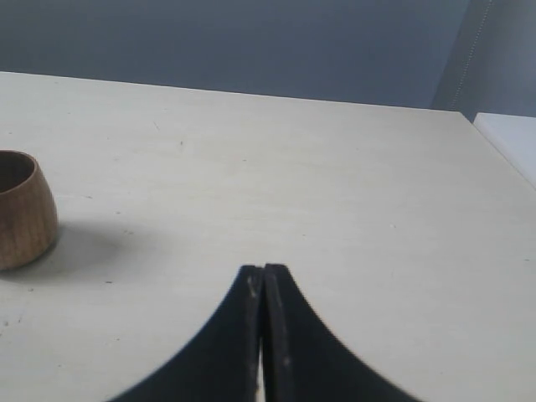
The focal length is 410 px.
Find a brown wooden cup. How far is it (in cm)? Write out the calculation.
Location: (21, 209)
Endpoints: (28, 155), (28, 263)
Apparent size = 263 − 155 = 108 px
Real size ≈ 8.4 cm
Distance = focal length × real size / apparent size = 410 × 8.4 / 108 = 31.9 cm
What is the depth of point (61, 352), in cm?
27.9
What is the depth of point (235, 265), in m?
0.358
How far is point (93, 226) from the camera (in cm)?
38.0
